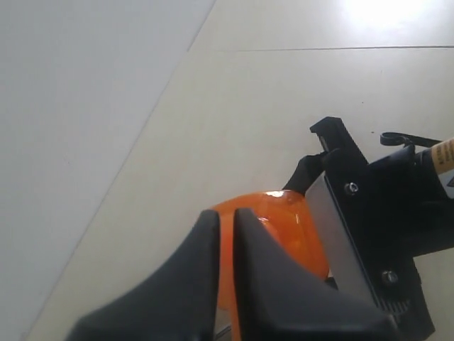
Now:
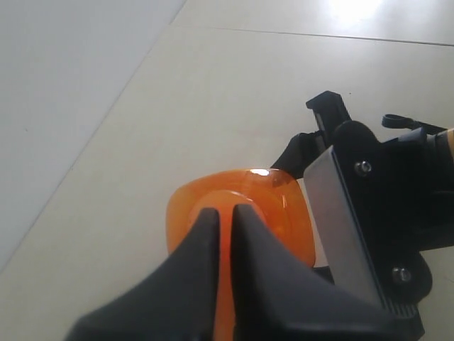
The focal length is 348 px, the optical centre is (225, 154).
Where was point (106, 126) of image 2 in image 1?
[139, 153]
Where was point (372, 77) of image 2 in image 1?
[384, 85]
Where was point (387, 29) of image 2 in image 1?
[397, 36]
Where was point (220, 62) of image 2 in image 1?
[238, 84]
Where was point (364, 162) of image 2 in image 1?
[351, 183]
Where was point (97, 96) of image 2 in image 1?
[129, 127]
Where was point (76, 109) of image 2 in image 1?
[112, 140]
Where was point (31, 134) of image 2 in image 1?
[76, 167]
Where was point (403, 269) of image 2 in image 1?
[390, 272]
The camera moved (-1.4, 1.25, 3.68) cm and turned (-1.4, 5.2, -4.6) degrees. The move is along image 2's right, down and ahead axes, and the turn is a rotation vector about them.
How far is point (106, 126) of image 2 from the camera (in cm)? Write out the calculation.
Same point in image 1: (139, 153)
Lens distortion: small
With the camera's turn undone = (139, 153) rotated by (1.4, -5.2, 4.6) degrees = (105, 136)
Disparity in y = 136 - 126 = 10 px
Pixels from centre = 136 - 154 = -18 px
Depth = (focal length * move down - pixels from centre * move ahead) / disparity = (348 * 1.25 - (-18) * 3.68) / 10 = (435 - (-66.24)) / 10 = 501.24 / 10 = 50.1 cm
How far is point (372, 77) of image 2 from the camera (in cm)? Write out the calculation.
Same point in image 1: (384, 85)
Lens distortion: small
With the camera's turn undone = (384, 85) rotated by (1.4, -5.2, 4.6) degrees = (353, 90)
Disparity in x = 353 - 372 = -19 px
Pixels from centre = 353 - 225 = 128 px
Depth = (focal length * move right - pixels from centre * move ahead) / disparity = (348 * (-1.4) - 128 * 3.68) / (-19) = (-487.2 - 471.04) / (-19) = -958.24 / (-19) = 50.4 cm
